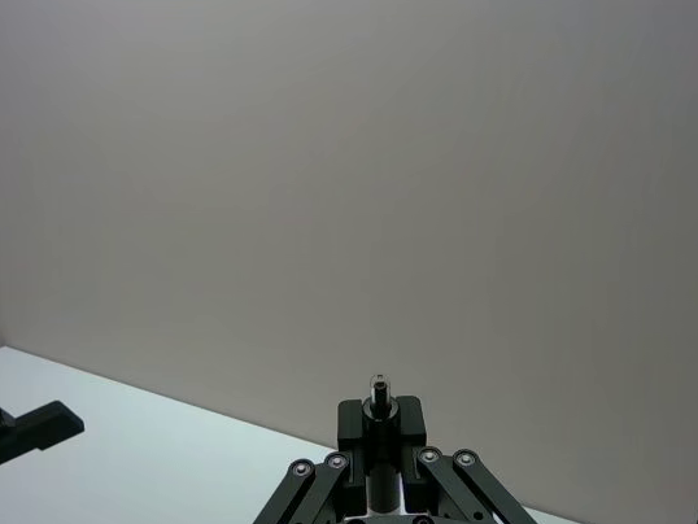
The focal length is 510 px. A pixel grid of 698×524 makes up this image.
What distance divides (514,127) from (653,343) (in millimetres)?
207

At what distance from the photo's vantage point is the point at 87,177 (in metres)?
0.661

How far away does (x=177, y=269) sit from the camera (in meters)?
0.636

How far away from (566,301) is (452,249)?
0.349 feet

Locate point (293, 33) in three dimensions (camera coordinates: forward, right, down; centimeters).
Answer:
(46.4, -5.0, -20.8)

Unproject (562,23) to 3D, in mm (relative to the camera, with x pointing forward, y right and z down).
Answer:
(364, 155, -173)

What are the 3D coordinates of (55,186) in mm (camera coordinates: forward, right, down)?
(699, -397, -103)

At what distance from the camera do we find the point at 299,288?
0.554 m

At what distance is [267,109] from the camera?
502 millimetres

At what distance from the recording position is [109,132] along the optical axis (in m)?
0.616

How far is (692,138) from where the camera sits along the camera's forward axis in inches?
13.70

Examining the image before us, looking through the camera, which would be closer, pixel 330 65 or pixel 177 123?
pixel 330 65

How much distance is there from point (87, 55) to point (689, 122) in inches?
23.99

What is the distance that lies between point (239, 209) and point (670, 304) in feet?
1.366

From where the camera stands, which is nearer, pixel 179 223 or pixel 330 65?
pixel 330 65

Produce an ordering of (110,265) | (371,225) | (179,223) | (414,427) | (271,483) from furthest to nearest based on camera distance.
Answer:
(110,265) → (179,223) → (271,483) → (371,225) → (414,427)

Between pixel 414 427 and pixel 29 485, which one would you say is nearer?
pixel 414 427

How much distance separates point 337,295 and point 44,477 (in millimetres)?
409

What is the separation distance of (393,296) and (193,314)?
0.281 metres

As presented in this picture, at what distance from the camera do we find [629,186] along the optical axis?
37.5 centimetres

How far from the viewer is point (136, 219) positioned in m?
0.643

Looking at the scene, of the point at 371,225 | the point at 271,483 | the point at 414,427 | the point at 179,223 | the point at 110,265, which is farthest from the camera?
the point at 110,265

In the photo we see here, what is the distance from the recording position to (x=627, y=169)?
1.223 feet
